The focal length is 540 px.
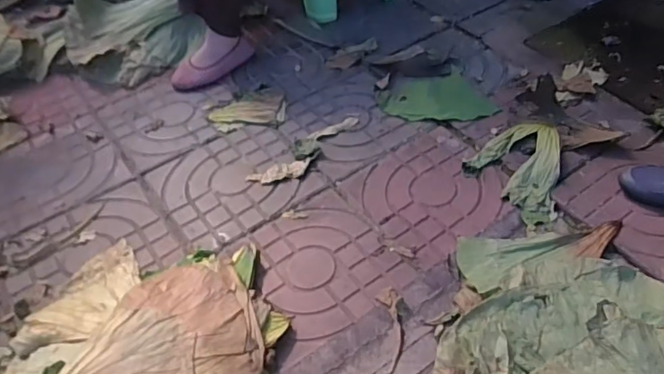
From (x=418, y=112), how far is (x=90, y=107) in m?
0.81

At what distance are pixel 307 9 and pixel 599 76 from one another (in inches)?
32.59

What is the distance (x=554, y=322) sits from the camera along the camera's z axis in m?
0.83

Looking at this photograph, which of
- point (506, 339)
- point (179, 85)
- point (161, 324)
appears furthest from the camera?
point (179, 85)

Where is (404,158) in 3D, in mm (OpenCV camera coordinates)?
(163, -62, 1169)

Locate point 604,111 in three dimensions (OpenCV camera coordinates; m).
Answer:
(0.638, -0.178, 1.183)

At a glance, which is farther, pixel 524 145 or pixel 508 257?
pixel 524 145

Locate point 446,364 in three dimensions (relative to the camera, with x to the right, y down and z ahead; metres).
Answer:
(0.182, 0.279, 0.815)

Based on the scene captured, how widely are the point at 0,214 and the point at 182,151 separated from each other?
37.2cm

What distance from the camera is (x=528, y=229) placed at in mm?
1002

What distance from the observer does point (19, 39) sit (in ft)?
4.98

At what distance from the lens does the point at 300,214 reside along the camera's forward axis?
110.5cm

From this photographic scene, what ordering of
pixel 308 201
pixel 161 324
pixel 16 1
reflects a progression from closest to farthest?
pixel 161 324
pixel 308 201
pixel 16 1

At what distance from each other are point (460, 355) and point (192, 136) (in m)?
0.81

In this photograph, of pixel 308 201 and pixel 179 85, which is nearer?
pixel 308 201

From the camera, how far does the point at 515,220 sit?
3.337 feet

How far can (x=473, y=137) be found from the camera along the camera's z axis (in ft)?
3.88

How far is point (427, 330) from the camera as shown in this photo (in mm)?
892

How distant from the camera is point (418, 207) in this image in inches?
42.43

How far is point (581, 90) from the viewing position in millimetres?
1210

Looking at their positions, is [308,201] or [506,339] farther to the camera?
[308,201]

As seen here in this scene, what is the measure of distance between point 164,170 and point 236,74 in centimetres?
35.6

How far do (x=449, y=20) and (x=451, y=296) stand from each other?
35.10 inches
